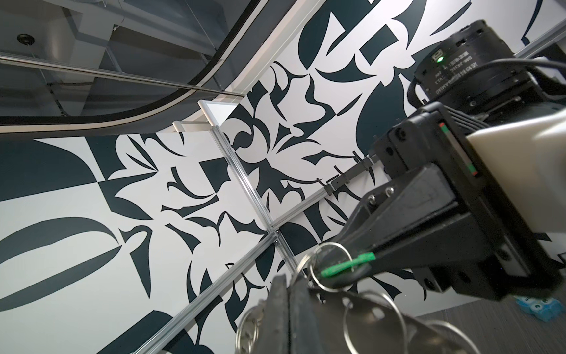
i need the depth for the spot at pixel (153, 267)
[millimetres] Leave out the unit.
587
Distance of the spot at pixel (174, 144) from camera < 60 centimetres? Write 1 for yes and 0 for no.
0
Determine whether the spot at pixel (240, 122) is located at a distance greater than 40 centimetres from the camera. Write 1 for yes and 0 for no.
1
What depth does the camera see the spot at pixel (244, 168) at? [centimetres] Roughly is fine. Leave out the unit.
98
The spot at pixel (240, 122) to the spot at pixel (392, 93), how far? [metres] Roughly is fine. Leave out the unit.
0.60
